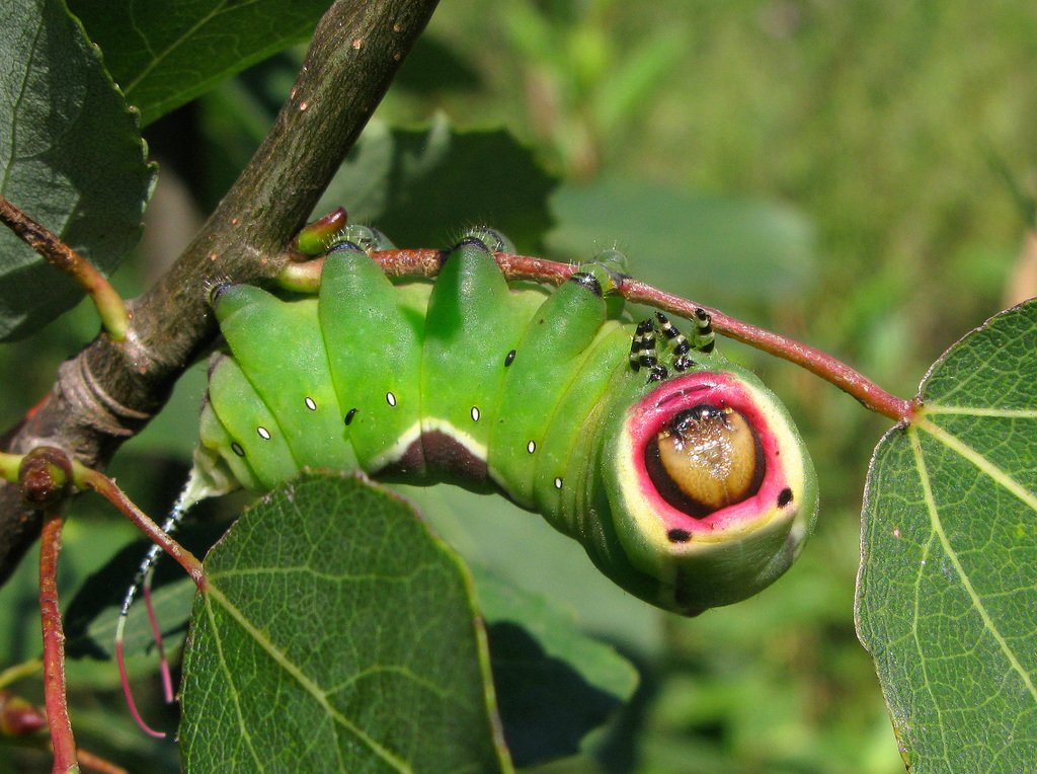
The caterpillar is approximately 15 millimeters in width.
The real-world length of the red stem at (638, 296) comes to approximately 36 millimeters.
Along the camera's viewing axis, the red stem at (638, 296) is 91 millimeters out.
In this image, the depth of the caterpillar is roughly 98 millimeters.
